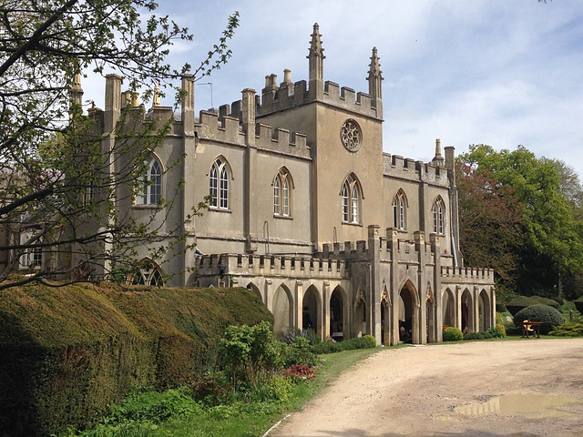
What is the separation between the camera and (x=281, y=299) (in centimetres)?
3142

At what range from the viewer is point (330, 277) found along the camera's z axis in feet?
101

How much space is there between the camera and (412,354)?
2498 cm

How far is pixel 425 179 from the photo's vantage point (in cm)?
4122

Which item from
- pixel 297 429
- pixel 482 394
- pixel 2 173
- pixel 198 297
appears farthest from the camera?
pixel 198 297

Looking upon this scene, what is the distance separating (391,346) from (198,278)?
31.6ft

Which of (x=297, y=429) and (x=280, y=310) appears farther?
(x=280, y=310)

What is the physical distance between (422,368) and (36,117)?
1468 centimetres

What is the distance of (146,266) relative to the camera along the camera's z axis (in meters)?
10.6

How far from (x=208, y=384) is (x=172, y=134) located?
50.2 feet

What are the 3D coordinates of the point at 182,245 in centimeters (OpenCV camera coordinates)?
(-426, 105, 2705)

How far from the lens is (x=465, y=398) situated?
15.5 meters

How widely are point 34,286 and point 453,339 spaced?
25.7m

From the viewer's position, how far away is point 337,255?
108 ft

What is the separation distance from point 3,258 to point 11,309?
19.1 m

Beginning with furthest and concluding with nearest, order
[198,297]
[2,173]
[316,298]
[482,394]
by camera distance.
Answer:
1. [316,298]
2. [198,297]
3. [482,394]
4. [2,173]

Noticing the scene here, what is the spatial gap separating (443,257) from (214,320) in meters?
24.9

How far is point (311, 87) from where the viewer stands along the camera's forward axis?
34500mm

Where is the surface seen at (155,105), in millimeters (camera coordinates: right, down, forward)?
(-5937, -4945, 30125)

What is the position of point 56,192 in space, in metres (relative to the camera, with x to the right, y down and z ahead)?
(-3.13, -0.35, 9.23)

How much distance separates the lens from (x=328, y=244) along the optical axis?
109 feet

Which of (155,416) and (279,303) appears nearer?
(155,416)

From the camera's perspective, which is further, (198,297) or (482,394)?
(198,297)
